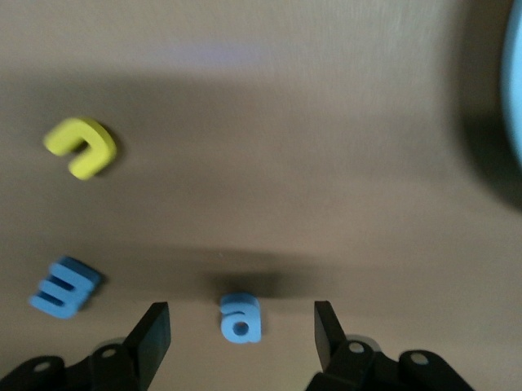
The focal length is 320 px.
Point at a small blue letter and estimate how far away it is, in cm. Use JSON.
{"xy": [241, 317], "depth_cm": 18.5}
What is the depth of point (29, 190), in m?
0.16
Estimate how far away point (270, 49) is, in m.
0.14
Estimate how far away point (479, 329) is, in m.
0.20
